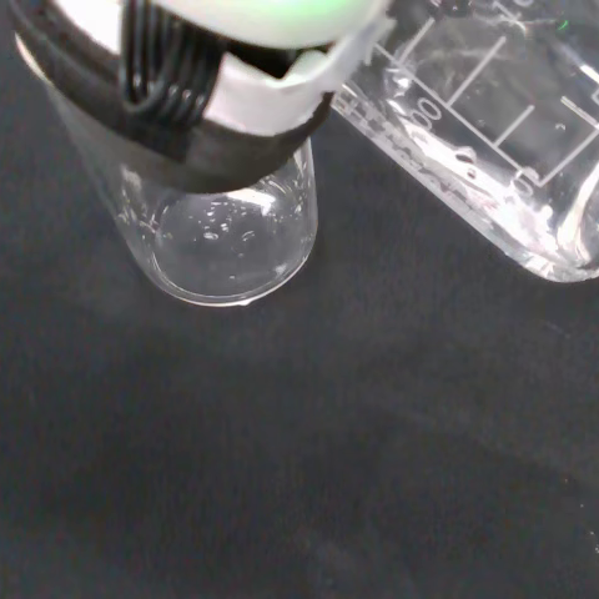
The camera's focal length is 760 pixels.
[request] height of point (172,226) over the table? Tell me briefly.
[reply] Point (172,226) is 0.029m above the table.
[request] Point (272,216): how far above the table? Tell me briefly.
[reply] Point (272,216) is 0.017m above the table.
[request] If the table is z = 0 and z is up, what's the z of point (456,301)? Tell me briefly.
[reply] Point (456,301) is 0.000m above the table.
